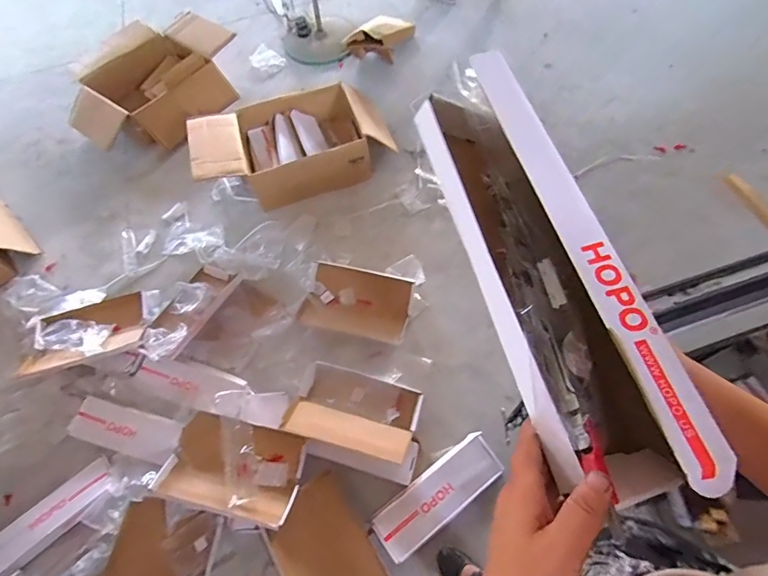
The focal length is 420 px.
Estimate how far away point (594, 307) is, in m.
0.33
